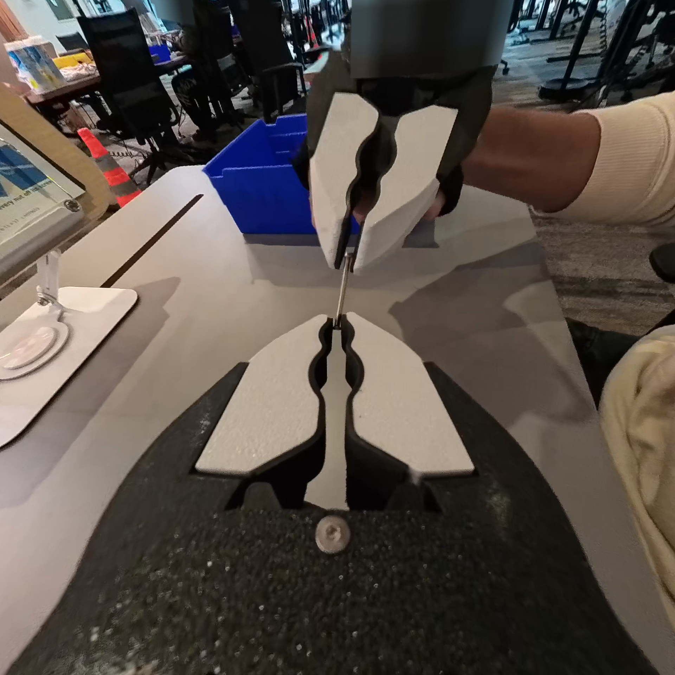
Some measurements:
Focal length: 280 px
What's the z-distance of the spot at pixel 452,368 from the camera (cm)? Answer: 26.1cm.
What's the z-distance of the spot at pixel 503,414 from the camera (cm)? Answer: 22.8cm.
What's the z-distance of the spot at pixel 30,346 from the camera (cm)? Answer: 34.1cm.
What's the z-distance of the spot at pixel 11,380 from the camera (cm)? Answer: 31.9cm.
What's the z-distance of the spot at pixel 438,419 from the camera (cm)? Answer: 7.5cm.
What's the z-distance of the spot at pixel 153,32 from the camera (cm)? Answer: 279.8cm.
